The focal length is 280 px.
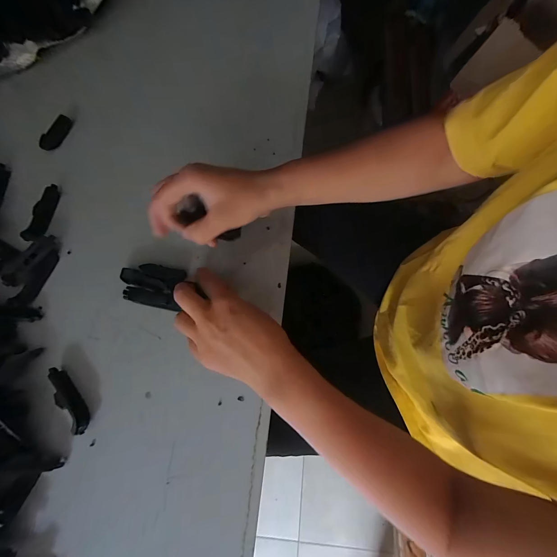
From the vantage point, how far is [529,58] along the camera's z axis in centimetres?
38.5

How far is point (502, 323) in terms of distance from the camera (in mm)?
200

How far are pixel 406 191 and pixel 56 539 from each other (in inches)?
19.95

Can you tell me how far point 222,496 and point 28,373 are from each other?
0.811 ft

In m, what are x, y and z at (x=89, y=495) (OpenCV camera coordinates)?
(-0.193, 0.220, 0.286)

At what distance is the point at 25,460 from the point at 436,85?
1297 mm

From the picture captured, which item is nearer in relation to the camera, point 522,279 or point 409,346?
point 522,279

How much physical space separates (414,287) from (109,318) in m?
0.37

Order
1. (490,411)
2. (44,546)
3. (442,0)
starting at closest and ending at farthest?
1. (490,411)
2. (44,546)
3. (442,0)

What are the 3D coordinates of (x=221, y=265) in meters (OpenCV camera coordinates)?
(-0.068, -0.015, 0.339)

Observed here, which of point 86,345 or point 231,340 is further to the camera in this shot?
point 86,345

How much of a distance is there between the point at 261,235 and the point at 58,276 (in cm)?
24.9

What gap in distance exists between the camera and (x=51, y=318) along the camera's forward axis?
1.072 ft

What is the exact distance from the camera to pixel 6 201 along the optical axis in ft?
1.17

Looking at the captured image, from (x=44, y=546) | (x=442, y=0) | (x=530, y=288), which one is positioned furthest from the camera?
(x=442, y=0)

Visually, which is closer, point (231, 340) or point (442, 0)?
point (231, 340)

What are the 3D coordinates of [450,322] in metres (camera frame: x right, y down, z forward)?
(0.153, 0.039, 0.251)

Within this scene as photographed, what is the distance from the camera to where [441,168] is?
0.933 ft

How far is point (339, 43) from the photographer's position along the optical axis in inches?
34.65

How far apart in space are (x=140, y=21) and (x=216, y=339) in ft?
1.71

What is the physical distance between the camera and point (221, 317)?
25.8 centimetres

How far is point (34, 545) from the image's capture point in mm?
277

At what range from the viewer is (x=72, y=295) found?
0.33 m
